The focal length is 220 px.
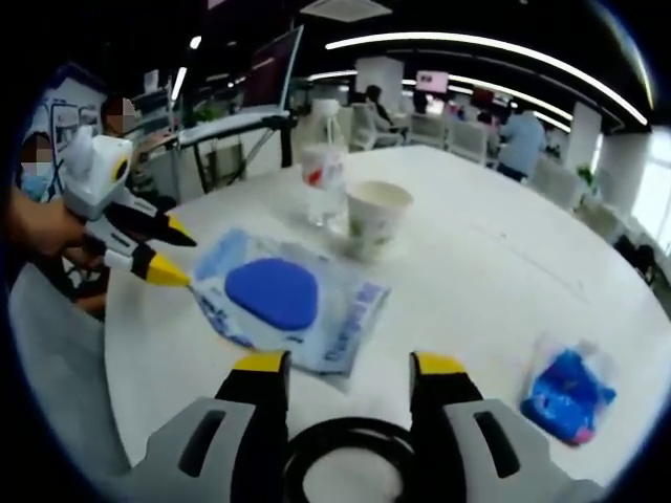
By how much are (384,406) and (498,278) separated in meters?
0.227

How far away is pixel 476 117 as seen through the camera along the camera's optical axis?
213.8 cm

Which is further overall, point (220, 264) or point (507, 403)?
point (220, 264)

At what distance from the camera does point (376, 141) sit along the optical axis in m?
2.146

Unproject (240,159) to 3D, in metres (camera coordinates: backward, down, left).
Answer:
(-1.607, -0.807, 0.883)

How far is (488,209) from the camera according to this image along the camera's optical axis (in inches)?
16.48

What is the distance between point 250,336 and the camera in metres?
0.174

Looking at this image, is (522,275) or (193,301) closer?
(193,301)

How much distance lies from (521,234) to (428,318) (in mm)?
328

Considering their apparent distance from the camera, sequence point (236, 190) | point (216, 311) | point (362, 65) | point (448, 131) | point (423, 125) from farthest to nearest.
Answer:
point (362, 65), point (423, 125), point (448, 131), point (236, 190), point (216, 311)

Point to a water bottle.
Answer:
(325, 173)

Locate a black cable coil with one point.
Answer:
(351, 461)

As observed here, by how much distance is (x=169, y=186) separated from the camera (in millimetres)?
1156

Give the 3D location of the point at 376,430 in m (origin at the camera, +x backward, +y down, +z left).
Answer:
(-0.117, 0.121, -0.022)

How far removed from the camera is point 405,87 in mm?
3658

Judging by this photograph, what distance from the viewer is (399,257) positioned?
0.906 feet

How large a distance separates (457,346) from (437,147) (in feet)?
8.724

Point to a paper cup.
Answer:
[375,215]

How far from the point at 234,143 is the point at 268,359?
1922 millimetres

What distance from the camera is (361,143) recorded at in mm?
2251
